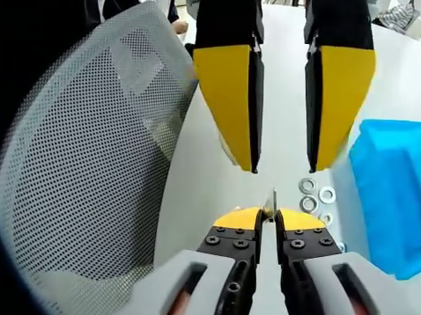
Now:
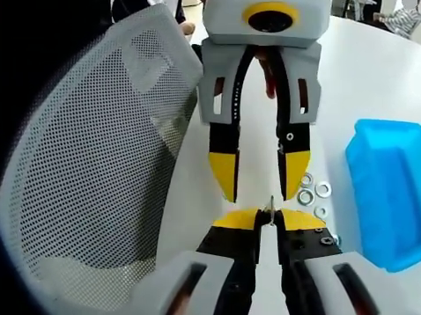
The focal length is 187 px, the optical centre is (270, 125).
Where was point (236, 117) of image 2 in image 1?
moved
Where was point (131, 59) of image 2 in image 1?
[121, 59]
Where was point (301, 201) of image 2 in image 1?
[304, 209]
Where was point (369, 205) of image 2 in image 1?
[376, 210]
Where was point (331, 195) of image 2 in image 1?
[336, 201]
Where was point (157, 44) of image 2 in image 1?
[148, 43]
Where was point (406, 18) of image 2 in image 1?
[401, 13]
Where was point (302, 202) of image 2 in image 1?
[305, 210]
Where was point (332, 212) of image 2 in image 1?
[337, 219]
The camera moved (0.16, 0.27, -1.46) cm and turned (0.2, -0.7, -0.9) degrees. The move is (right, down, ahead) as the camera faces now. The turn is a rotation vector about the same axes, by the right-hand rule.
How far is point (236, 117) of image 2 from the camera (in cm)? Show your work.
In image 1: it moved, so can't triangulate
Depth by eye ≈ 13.3 cm
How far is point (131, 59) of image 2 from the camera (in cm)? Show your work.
In image 1: (121, 59)
Lens distortion: too large to triangulate
Depth by eye ≈ 18.1 cm
